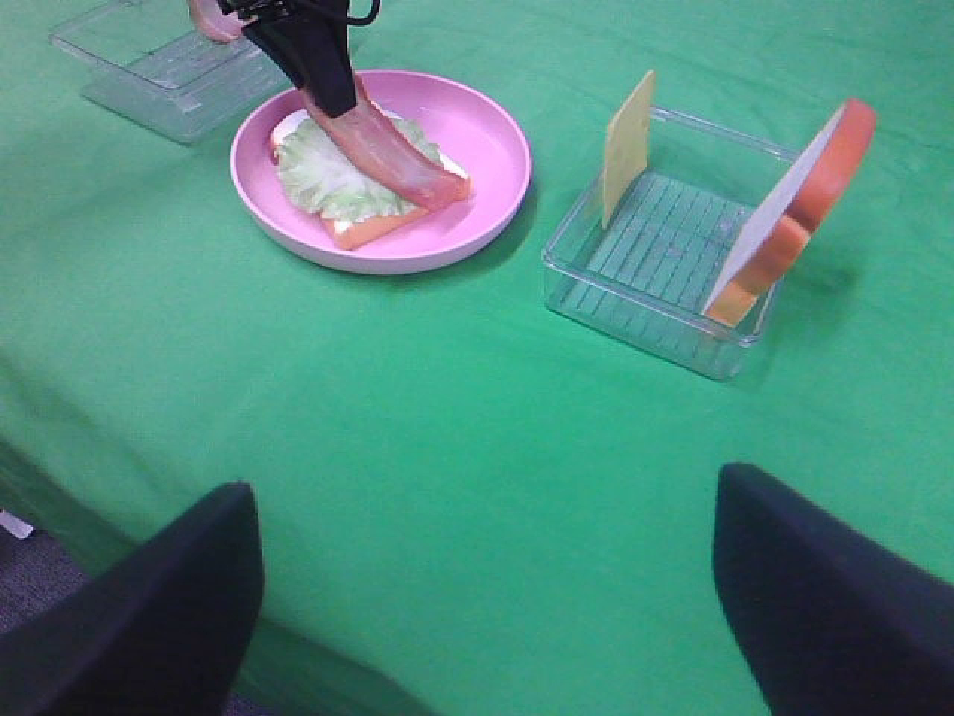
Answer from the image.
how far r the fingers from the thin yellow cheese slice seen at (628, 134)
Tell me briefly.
About 44.2 cm.
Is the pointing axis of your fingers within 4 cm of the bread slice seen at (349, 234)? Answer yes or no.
No.
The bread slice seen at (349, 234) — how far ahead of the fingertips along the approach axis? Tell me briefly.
About 37.1 cm, forward only.
